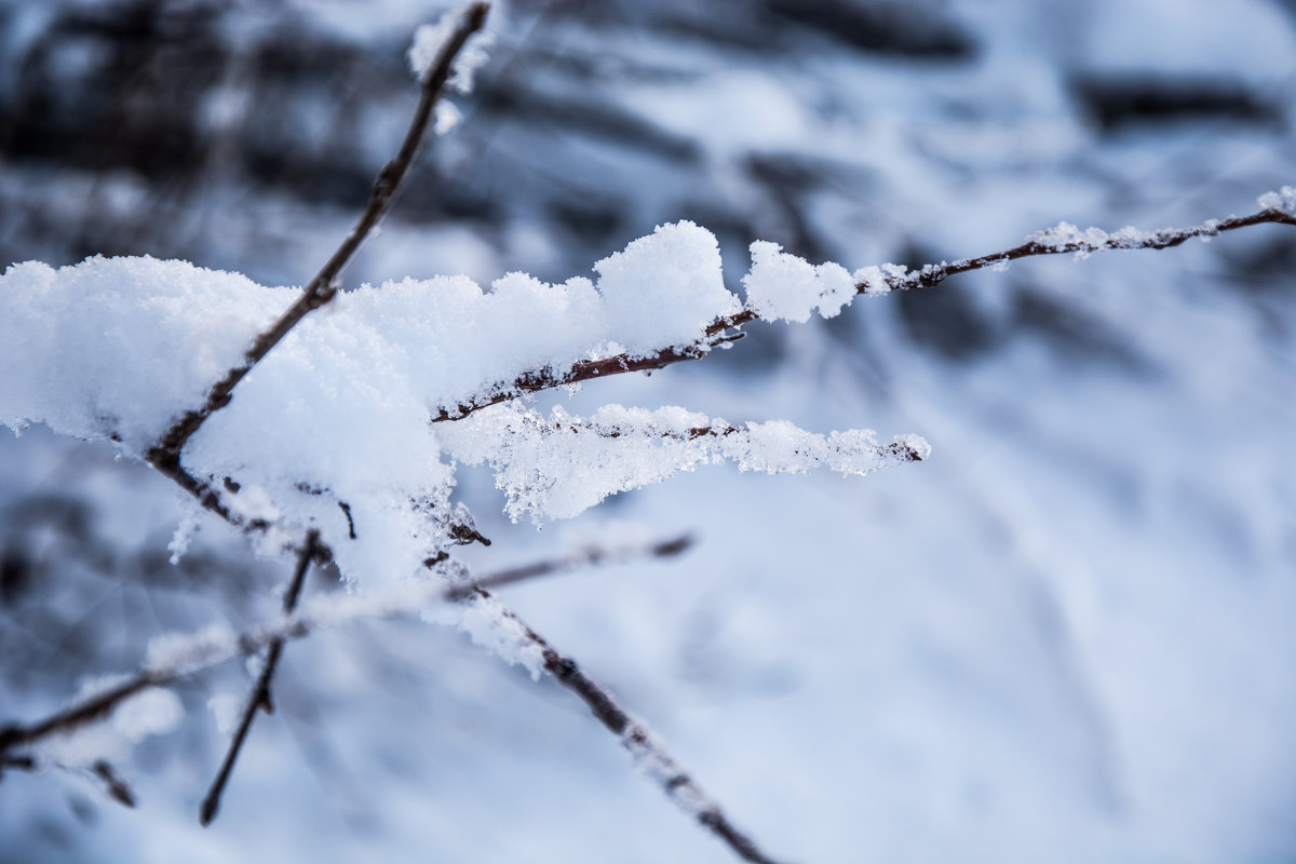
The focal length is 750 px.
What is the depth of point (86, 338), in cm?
16.7
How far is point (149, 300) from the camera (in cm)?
17.0
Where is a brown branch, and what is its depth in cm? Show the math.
Position in the image: (260, 683)
Opposite edges: (203, 825), (318, 532)
Size in the image = sqrt((318 - 203)**2 + (825 - 532)**2) = 315 px
Real size ~ 6.3 cm
Depth = focal length * real size / size in the image = 750 * 6.3 / 315 = 15.0 cm
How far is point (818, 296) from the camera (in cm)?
15.0
